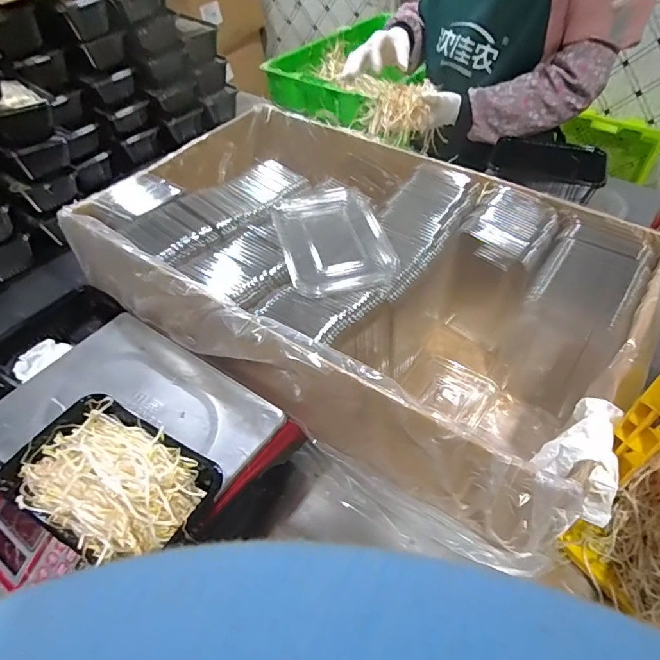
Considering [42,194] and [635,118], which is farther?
[635,118]

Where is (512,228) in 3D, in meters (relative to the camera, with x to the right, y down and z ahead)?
(0.253, -0.135, 0.612)

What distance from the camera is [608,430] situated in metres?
0.366

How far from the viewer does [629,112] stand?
1725 millimetres

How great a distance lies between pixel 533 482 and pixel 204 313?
0.391m

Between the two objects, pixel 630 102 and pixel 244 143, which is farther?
pixel 630 102

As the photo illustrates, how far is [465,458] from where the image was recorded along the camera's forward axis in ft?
1.260

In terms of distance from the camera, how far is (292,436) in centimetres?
54.8

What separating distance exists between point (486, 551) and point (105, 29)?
1.148m

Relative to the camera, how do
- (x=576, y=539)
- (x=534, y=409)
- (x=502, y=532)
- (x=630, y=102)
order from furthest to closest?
1. (x=630, y=102)
2. (x=534, y=409)
3. (x=576, y=539)
4. (x=502, y=532)

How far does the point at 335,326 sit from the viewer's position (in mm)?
515

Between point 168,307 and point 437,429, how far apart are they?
0.365m

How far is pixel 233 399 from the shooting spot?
22.00 inches

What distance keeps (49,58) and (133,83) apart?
0.552 feet

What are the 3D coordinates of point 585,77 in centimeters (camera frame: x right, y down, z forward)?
(45.3, -43.6, 79.8)

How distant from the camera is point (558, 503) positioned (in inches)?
13.28

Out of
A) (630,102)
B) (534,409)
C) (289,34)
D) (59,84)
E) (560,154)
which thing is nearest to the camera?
(534,409)

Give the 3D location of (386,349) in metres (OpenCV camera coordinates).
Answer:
(0.075, 0.029, 0.572)

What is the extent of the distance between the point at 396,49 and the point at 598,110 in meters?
1.332

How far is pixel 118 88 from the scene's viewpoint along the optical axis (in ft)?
3.507

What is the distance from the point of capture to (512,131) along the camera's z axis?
0.873 metres

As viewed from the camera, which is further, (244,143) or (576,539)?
(244,143)

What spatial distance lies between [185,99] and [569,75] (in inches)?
33.85
